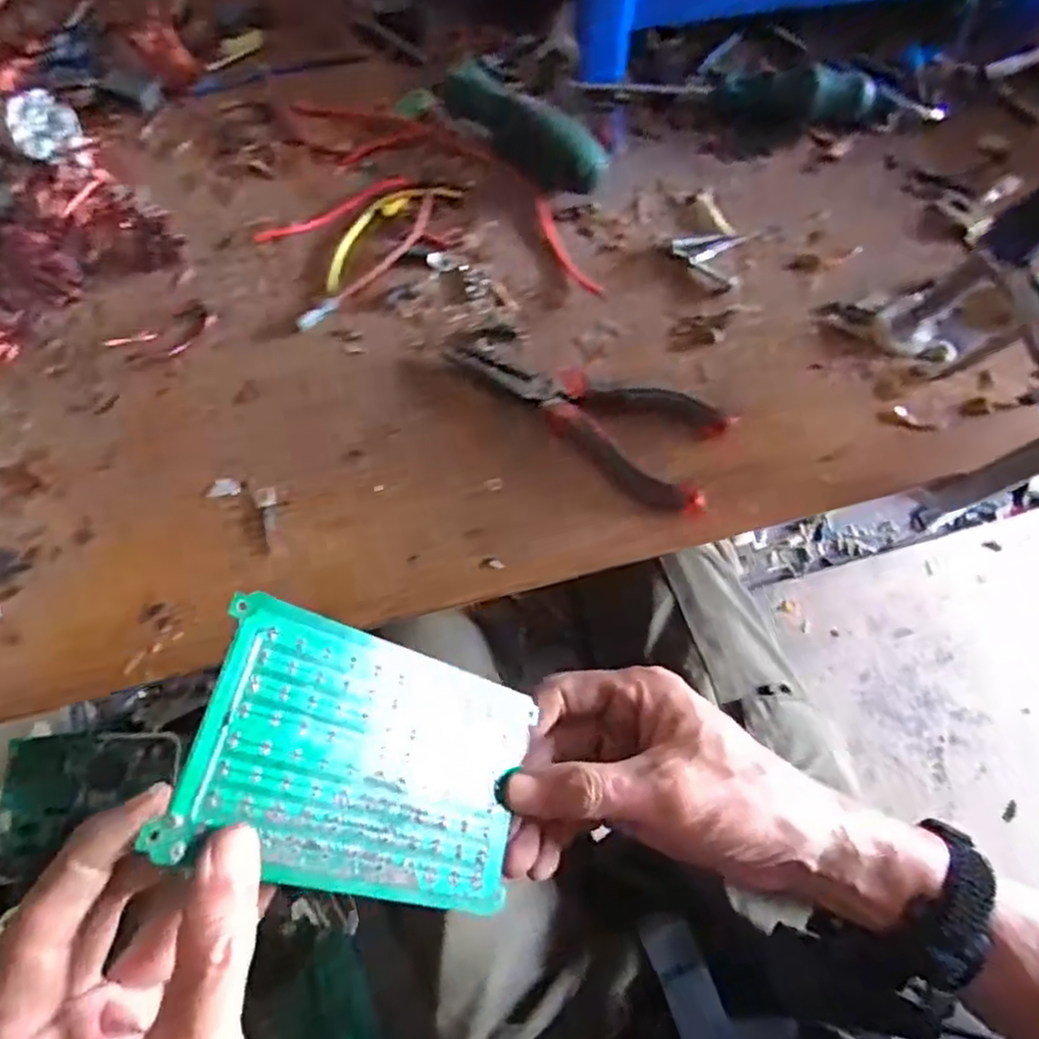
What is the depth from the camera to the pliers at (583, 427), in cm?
36.4
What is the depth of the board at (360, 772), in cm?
24.6
